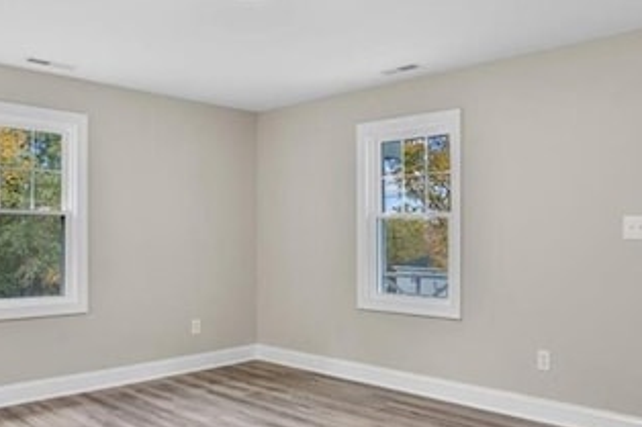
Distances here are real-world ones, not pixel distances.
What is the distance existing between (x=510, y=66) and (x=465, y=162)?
2.42 ft

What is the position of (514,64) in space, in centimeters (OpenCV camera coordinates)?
(135, -104, 434)

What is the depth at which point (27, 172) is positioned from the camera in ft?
15.2

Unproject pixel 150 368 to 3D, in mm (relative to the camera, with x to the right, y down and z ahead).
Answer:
(-1477, 1348, 5244)

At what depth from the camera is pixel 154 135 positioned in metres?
5.38

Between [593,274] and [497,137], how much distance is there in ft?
3.80

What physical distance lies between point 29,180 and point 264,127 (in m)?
2.31

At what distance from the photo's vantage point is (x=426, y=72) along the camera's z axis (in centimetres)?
476

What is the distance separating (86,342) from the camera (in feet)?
16.0

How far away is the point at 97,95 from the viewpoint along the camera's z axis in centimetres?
502

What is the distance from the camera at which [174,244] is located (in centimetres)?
549

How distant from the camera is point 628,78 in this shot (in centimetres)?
380

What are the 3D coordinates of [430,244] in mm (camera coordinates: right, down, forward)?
(865, 249, 4863)

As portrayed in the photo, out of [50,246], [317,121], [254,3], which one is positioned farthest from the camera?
[317,121]

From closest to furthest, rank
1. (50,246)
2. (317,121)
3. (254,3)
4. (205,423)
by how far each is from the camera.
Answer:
(254,3), (205,423), (50,246), (317,121)

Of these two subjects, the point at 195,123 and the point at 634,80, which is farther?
the point at 195,123

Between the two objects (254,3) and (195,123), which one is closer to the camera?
(254,3)

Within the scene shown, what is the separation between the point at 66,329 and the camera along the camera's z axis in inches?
187

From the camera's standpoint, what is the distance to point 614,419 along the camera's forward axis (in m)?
3.74

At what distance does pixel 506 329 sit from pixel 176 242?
2922 mm

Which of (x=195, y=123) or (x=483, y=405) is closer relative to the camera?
(x=483, y=405)

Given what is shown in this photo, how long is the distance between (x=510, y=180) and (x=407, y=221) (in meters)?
0.99

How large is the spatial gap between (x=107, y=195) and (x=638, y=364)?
406 centimetres
